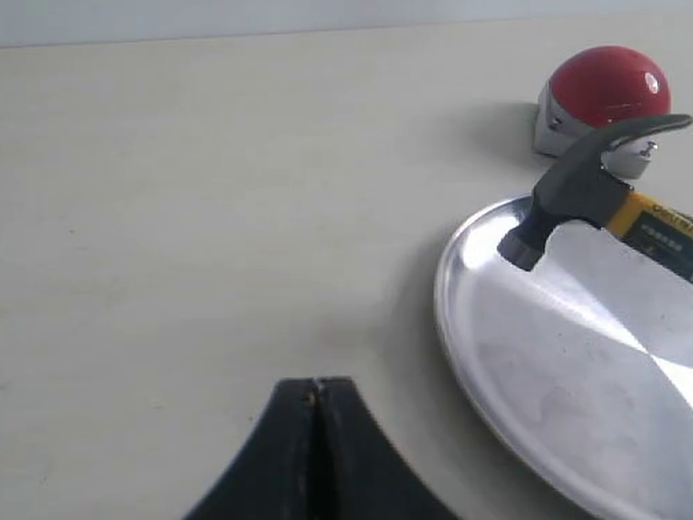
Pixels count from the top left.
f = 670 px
**how far the point at (390,357) from the point at (272,506)
Measure in inches. Return JSON.**
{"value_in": 11.8}

**Check whether the distance from the camera to the point at (244,309) is below 20 inches. Return JSON.**
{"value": true}

**Please compute the straight-line distance between the point at (464,44) and the point at (596,476). Measure in inches. Return JSON.**
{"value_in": 17.9}

**How far back from the lens is the point at (106,120)? Measure in inches. Return JSON.**
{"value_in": 19.2}

**Does the point at (8,436) lie farther from the camera than the point at (390,357)? Return JSON.**
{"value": false}

**Nearer to camera: the point at (596,476), or the point at (464,44)? Return JSON.**
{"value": "point at (596,476)"}

